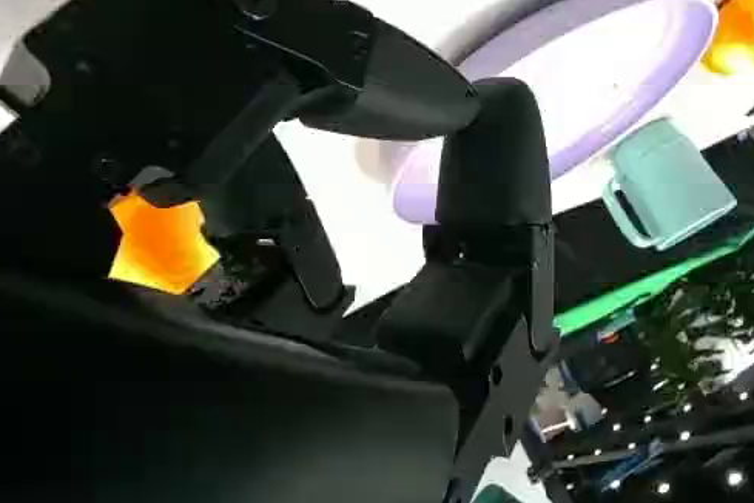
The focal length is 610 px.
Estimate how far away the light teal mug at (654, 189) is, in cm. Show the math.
Real span ≈ 9.3 cm
Edges: (614, 218), (702, 156)
Span in pixels = √((702 − 614)² + (218 − 156)²) = 108 px
Depth = focal length × real span / span in pixels = 610 × 9.3 / 108 = 52.5 cm
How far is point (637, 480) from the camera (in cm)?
526.6
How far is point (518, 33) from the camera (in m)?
0.242
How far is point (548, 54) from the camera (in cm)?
29.7
